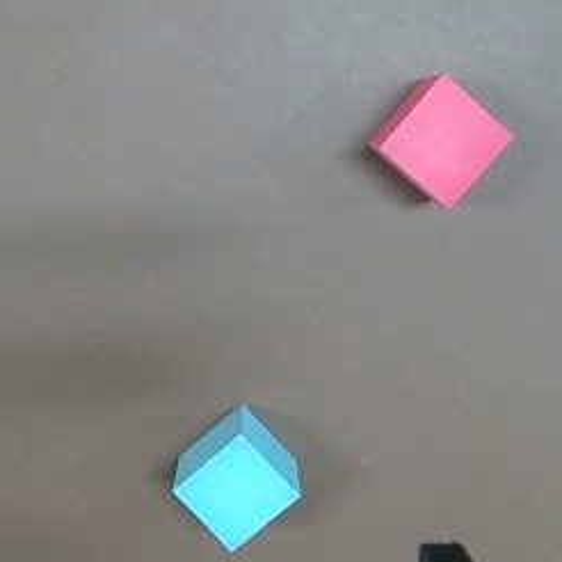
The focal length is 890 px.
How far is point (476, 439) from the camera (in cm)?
62.6
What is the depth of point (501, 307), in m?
0.612
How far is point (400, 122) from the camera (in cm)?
53.9
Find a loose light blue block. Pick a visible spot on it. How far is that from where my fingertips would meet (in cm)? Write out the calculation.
Where the fingertips would meet: at (161, 558), depth ~ 16.4 cm
Loose light blue block: at (238, 478), depth ~ 57.5 cm
Forward = object depth - fingertip depth = 57.5 - 16.4 = 41.1 cm
Right of the fingertips ~ 2.3 cm
Down from the fingertips ~ 9.8 cm
Total distance = sqrt(forward**2 + right**2 + down**2) = sqrt(41.1**2 + 2.3**2 + 9.8**2) = 42.3 cm
